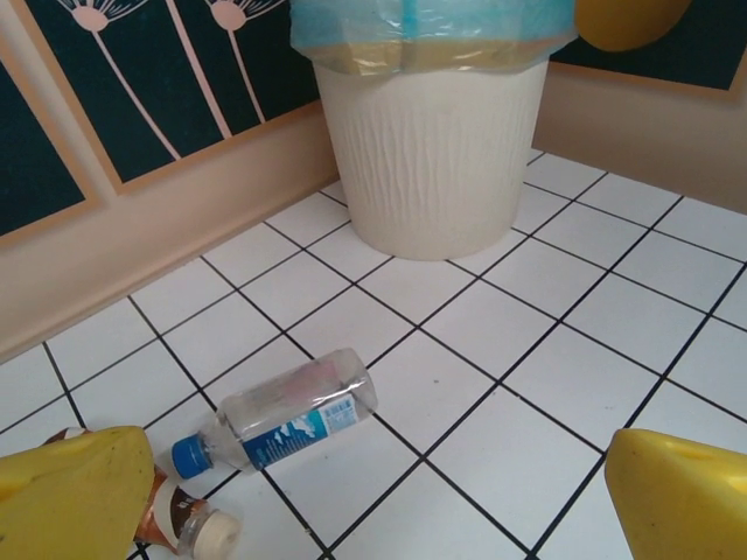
the blue-labelled bottle seen at (265,422) left-right relation to gripper:
Left.
gripper lateral delta to the printed label seen at (309,428):
Left: 5.0 cm.
the printed label seen at (309,428) depth along approach from the fingertips:
20.2 cm.
axial distance tip to the blue-labelled bottle seen at (265,422):
20.2 cm.
